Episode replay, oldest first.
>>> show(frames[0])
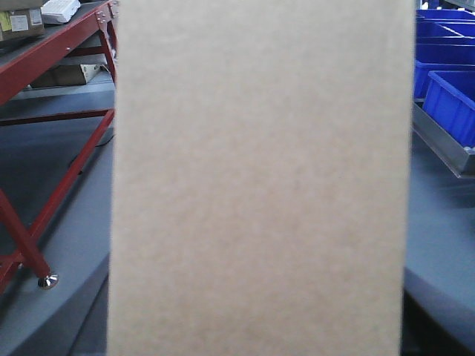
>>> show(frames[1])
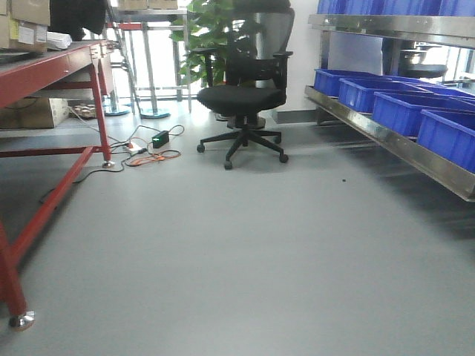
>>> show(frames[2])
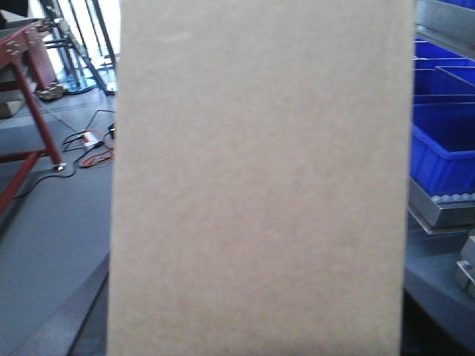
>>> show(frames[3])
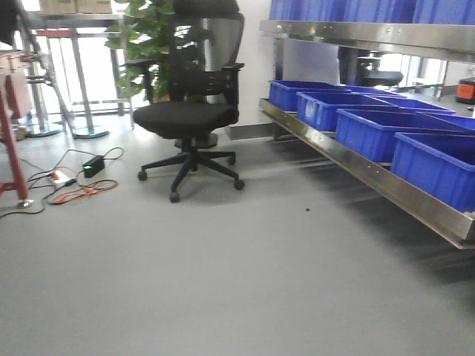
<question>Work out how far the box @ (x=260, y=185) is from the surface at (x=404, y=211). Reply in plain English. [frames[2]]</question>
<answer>Best guess: 1.1 in.</answer>
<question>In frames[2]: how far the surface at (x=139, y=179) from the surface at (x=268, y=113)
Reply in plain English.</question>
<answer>Roughly 1.1 in.</answer>
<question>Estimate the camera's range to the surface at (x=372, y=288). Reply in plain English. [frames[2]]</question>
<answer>I'd estimate 2.8 in.</answer>
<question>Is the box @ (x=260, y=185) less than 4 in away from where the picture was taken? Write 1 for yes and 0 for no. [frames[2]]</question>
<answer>1</answer>
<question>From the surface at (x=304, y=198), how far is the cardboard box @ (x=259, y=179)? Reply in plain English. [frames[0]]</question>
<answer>Somewhere around 0.4 in.</answer>
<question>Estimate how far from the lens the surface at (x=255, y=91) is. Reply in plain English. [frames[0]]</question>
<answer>The camera is 2.6 in from the surface at (x=255, y=91).</answer>
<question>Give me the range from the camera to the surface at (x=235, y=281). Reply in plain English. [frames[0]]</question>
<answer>2.6 in.</answer>
